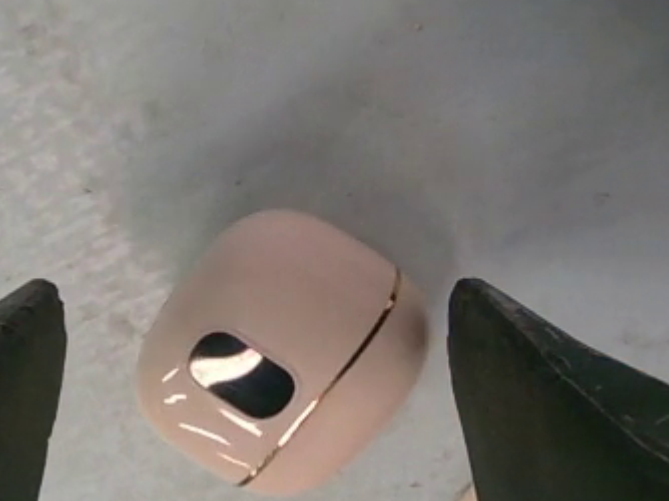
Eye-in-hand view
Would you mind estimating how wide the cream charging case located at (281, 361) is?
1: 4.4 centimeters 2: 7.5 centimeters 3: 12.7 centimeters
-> 1
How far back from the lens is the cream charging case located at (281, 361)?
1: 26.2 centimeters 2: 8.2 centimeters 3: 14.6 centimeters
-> 3
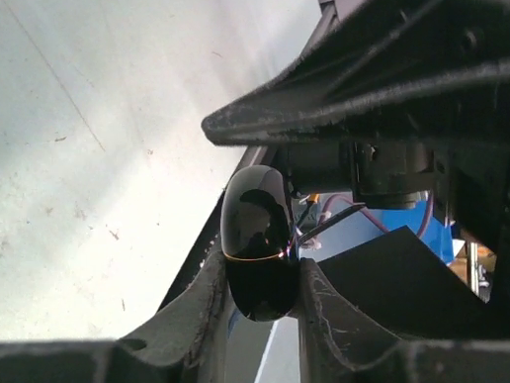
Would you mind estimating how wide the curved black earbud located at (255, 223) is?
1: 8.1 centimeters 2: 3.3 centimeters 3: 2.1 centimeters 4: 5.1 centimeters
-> 3
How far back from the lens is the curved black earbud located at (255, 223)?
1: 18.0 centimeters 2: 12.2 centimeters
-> 2
